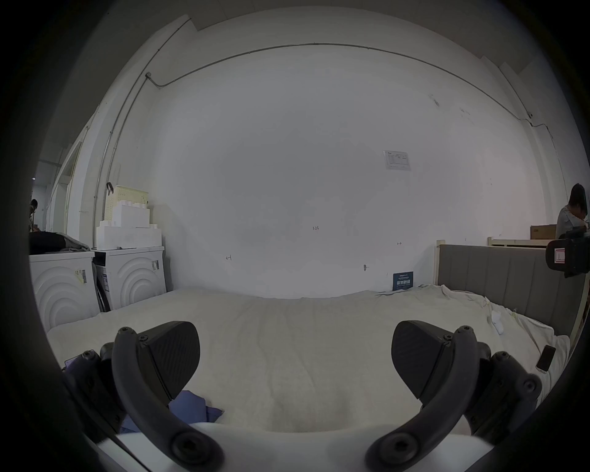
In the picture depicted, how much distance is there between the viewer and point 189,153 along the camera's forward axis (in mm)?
1301

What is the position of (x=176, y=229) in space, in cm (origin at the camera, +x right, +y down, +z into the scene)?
(-104.0, -6.0, 130.1)

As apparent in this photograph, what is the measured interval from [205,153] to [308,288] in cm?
139.9

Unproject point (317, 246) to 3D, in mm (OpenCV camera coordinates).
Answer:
(153, 67, 1180)

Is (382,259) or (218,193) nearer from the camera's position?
(382,259)

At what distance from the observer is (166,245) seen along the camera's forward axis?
4.310 ft

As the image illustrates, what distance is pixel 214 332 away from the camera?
608 mm

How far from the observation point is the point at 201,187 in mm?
1279

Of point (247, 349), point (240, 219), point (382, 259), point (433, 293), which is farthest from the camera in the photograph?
point (240, 219)

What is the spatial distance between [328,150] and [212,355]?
54.08 inches

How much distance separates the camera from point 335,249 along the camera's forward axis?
1168mm

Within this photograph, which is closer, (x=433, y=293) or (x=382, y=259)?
(x=433, y=293)

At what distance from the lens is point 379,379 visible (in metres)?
0.332

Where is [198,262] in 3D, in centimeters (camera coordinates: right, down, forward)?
(-79.3, 21.3, 127.2)

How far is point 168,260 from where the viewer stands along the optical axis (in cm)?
130.9

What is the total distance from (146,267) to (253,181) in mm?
1061

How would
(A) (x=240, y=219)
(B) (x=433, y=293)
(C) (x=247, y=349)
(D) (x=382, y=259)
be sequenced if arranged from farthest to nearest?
(A) (x=240, y=219), (D) (x=382, y=259), (B) (x=433, y=293), (C) (x=247, y=349)

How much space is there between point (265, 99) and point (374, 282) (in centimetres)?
177.1

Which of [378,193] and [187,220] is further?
[187,220]

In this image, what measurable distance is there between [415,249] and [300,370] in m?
1.167

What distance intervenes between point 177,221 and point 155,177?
616 millimetres

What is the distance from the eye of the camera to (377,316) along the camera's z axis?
0.721m

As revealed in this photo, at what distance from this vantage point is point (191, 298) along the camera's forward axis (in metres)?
0.985
